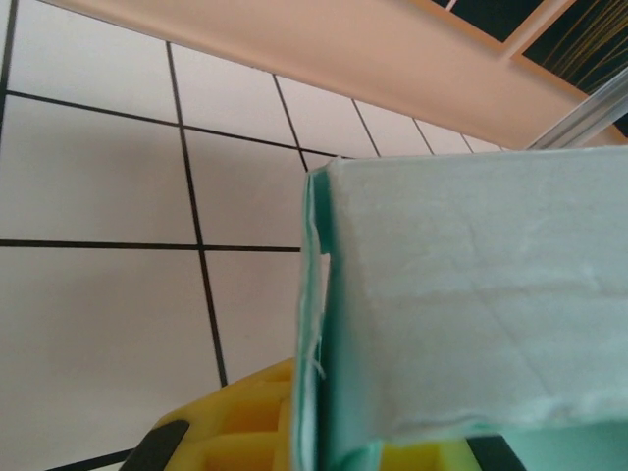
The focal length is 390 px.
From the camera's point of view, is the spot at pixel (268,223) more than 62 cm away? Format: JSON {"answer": false}
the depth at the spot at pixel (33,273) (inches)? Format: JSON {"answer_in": 6.9}
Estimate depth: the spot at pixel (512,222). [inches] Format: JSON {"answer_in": 3.1}
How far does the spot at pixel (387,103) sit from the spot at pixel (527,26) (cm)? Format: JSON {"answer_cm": 18.5}
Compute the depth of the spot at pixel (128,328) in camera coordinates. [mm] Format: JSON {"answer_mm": 185}
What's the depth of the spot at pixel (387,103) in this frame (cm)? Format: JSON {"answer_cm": 48.7}
